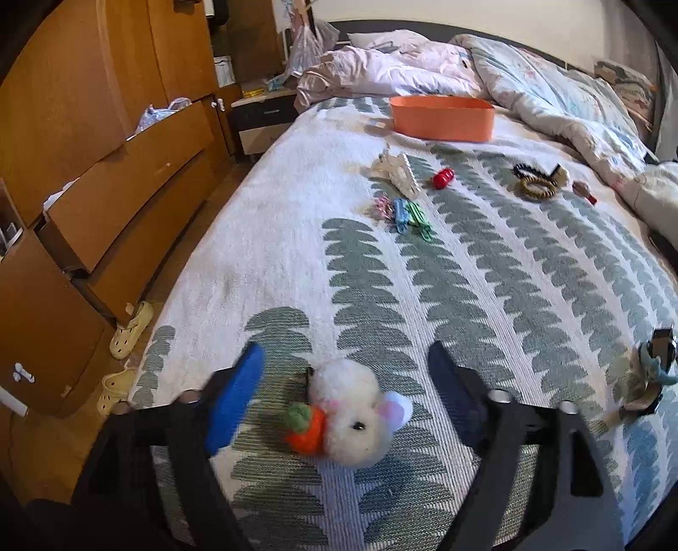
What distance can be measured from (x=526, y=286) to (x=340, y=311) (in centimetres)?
15.1

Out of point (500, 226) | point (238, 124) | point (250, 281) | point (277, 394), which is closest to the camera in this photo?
point (277, 394)

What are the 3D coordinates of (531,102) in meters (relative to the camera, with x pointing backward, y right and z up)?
(-0.506, 0.588, 0.536)

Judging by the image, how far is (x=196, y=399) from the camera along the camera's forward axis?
0.221 feet

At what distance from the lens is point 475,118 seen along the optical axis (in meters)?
0.34

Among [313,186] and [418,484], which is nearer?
[418,484]

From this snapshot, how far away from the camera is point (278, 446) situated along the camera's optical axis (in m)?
0.11

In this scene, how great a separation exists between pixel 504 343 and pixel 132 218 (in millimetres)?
914

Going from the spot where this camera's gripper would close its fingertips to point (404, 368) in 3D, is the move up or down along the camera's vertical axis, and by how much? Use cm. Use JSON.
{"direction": "down", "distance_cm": 2.0}

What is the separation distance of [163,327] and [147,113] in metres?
0.93

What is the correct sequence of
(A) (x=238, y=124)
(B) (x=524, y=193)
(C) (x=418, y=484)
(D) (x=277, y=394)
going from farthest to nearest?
(A) (x=238, y=124), (B) (x=524, y=193), (D) (x=277, y=394), (C) (x=418, y=484)

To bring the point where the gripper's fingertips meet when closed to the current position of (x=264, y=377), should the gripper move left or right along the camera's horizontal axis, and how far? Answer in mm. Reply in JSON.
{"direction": "left", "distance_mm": 45}

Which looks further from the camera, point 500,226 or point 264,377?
point 500,226

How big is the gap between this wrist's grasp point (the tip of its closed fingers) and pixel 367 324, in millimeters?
40

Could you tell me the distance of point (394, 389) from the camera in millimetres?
137

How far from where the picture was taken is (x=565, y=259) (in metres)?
0.18

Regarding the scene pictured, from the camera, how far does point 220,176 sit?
135.7cm

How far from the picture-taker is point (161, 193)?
2.410 feet

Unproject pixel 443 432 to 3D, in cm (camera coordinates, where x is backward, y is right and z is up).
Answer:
(-11.5, 5.5, -8.4)

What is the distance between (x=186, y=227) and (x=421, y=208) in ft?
3.80

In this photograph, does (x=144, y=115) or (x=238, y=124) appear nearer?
(x=144, y=115)

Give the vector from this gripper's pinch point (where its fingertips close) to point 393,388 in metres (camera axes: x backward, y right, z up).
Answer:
(-0.006, 0.030, -0.029)

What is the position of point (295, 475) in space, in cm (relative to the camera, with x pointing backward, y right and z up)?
(-10.1, -2.2, -9.8)

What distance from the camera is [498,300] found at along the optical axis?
171 millimetres

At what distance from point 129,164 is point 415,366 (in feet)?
2.83

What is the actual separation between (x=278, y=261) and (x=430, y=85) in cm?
88.0

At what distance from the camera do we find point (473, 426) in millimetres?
62
